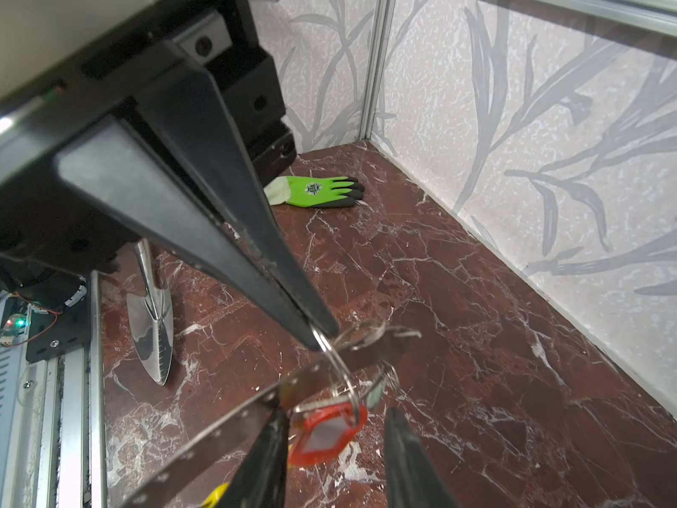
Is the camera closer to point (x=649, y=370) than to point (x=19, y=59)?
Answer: no
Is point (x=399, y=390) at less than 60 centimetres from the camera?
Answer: yes
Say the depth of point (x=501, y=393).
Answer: 42 centimetres.
